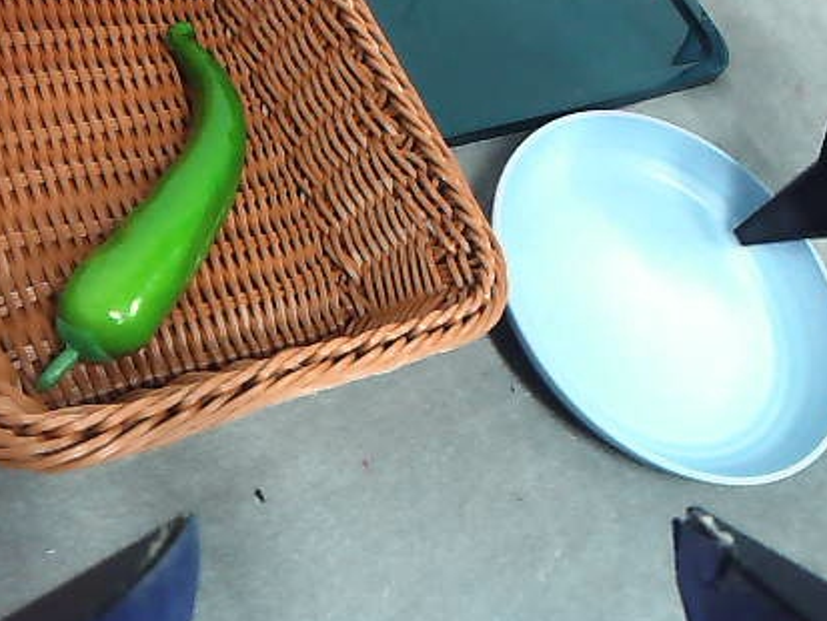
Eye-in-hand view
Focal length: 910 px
- sideways offset the blue plate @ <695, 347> vs gripper
- Estimate: 12.3 cm to the right.
- Horizontal alignment with the pepper @ <117, 297> requires moving which way, left or right?
- Easy: left.
- What's the distance from the claw tips to the wicker basket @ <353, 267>?
- 24.4 cm from the fingertips.
